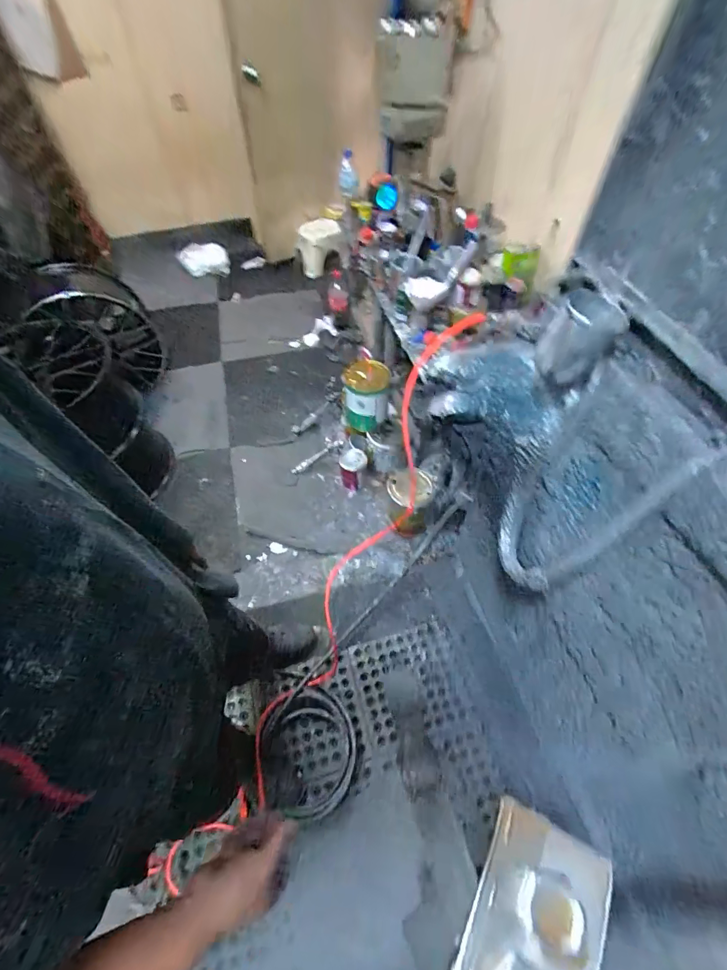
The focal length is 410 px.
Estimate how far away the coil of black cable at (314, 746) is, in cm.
112.7
